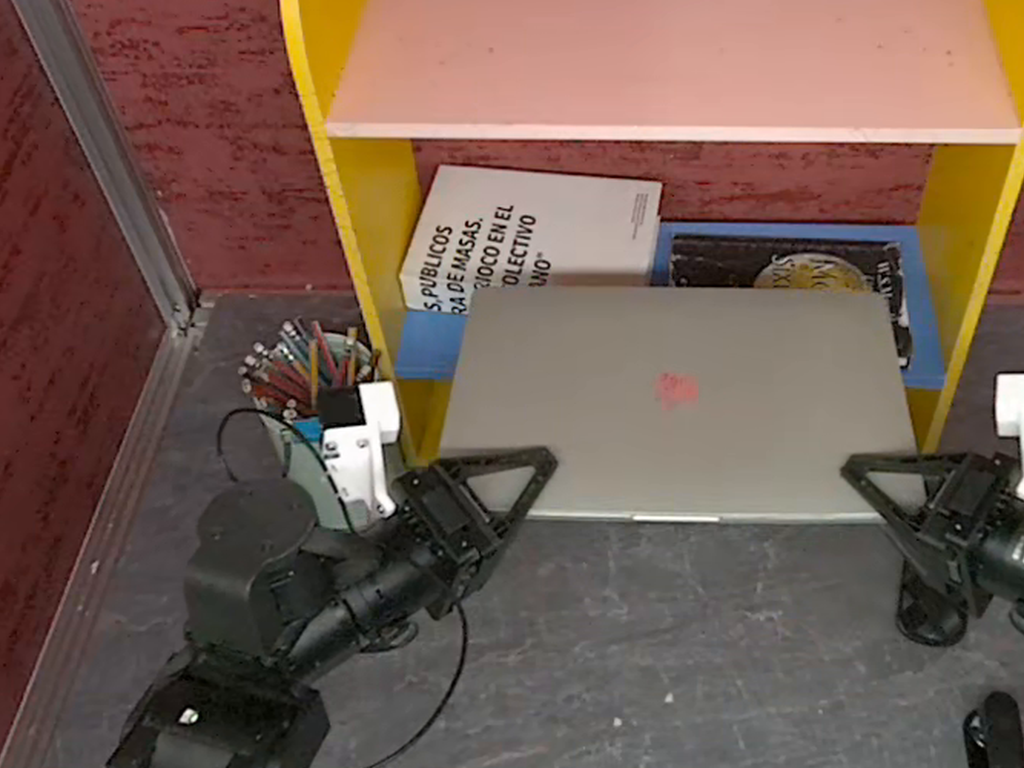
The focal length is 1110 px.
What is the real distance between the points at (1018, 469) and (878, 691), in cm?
37.3
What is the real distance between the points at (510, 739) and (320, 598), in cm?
39.6
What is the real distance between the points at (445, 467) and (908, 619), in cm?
48.8
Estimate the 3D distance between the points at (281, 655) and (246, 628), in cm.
2.9
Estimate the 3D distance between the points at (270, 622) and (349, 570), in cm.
6.8
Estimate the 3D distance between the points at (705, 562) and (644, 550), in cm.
5.8
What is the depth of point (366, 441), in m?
0.67
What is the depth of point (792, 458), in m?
0.69
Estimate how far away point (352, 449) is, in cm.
66.7
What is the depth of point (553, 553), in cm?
102.1
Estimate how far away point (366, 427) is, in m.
0.66
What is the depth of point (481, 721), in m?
0.93
